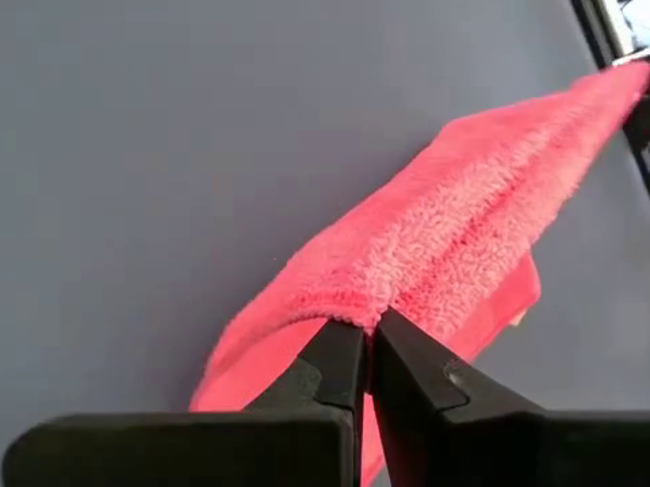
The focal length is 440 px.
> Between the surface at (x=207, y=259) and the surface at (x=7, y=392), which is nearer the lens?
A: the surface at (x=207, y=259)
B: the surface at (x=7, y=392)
B: the surface at (x=7, y=392)
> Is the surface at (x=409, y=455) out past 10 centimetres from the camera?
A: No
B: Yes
A: No
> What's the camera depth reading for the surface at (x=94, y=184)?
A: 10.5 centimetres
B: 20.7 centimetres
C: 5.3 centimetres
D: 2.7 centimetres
B: 20.7 centimetres
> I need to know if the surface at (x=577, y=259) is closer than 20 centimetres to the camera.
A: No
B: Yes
A: No
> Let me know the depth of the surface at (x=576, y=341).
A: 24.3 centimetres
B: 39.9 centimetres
B: 39.9 centimetres
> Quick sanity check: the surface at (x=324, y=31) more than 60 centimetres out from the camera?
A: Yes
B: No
B: No
